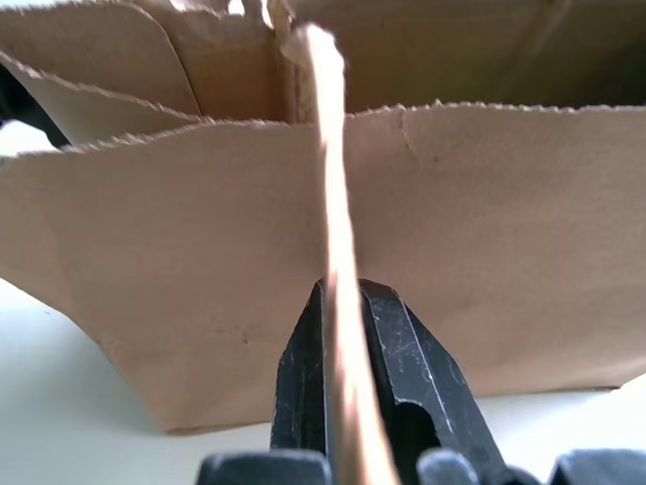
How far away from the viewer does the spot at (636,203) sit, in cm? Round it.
9 centimetres.
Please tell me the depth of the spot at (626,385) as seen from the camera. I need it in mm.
188 millimetres.
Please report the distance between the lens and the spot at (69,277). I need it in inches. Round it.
4 inches.
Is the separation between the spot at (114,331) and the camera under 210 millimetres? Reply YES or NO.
YES.
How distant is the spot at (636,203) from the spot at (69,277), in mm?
142 millimetres.
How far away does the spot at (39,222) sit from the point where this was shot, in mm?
88 millimetres.
